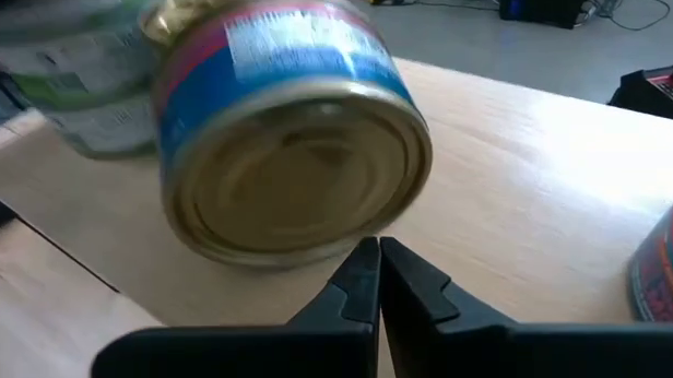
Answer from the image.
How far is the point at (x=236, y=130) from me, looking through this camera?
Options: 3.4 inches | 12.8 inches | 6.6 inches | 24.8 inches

3.4 inches

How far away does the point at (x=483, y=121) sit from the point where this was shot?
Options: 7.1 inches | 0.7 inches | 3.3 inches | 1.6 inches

7.1 inches

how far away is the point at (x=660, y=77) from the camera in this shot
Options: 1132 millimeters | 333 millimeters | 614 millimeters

1132 millimeters

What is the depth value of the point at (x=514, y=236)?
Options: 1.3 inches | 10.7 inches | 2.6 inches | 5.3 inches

5.3 inches

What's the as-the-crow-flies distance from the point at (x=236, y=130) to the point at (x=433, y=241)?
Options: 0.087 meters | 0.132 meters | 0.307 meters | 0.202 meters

0.087 meters

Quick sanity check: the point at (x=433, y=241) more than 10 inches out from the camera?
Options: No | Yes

No

